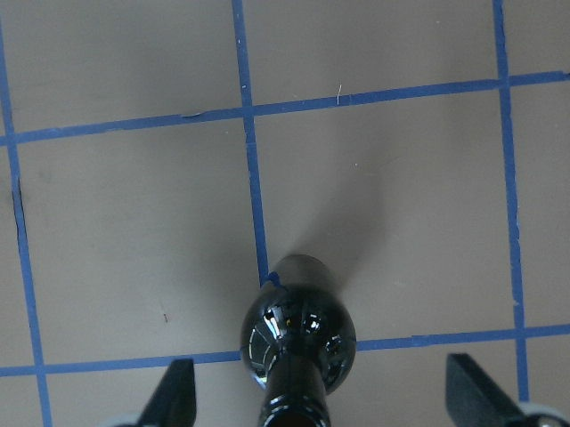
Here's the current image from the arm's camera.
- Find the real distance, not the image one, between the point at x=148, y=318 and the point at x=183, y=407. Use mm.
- About 309 mm, straight-line.
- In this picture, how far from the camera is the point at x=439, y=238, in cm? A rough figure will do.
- 39 cm.
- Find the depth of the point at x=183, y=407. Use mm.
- About 129 mm.
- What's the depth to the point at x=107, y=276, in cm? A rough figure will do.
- 41 cm.
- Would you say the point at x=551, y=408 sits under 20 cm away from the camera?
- No
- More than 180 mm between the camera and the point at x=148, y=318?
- Yes
